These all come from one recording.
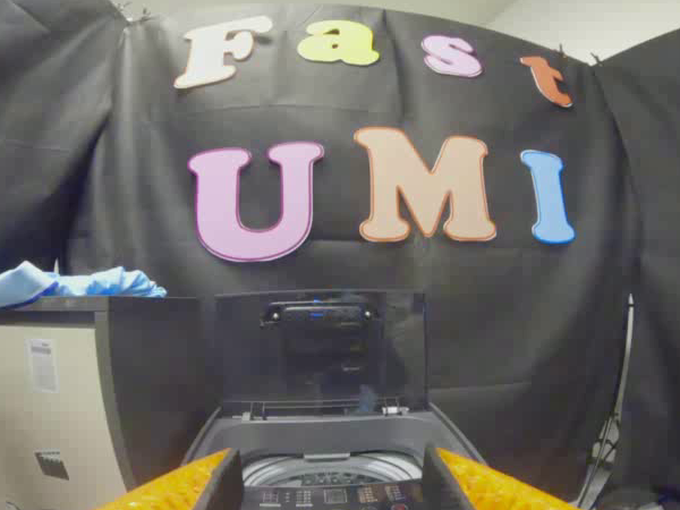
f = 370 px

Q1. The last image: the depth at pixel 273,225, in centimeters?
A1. 78.9

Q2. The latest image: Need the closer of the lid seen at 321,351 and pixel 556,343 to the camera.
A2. lid seen at 321,351

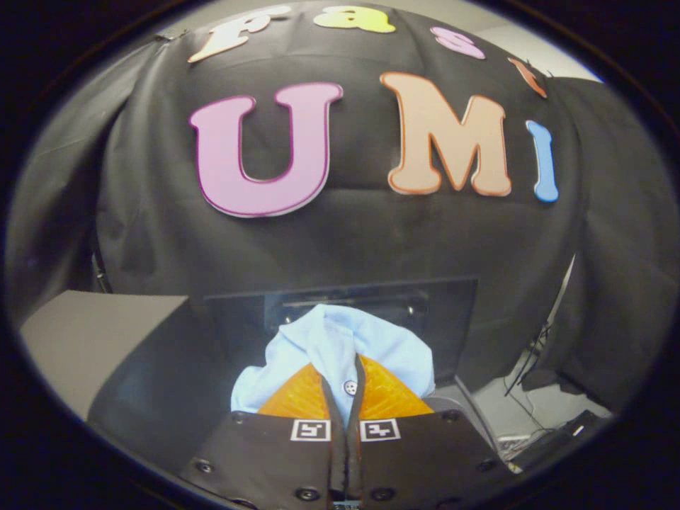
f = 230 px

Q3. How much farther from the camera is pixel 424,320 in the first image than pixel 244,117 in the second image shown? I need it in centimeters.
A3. 24.7

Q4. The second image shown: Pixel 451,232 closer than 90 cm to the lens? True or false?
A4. True.

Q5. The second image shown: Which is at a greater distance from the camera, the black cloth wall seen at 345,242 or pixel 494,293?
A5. pixel 494,293

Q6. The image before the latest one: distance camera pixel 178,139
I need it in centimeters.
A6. 79.9

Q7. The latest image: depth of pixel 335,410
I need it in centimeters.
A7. 7.3

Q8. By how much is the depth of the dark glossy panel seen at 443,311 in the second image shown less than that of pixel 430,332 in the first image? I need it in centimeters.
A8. 52.3

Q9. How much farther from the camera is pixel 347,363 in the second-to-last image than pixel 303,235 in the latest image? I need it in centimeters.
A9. 14.5

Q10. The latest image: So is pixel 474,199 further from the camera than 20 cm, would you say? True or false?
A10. True.

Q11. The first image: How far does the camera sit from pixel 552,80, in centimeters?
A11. 96.3

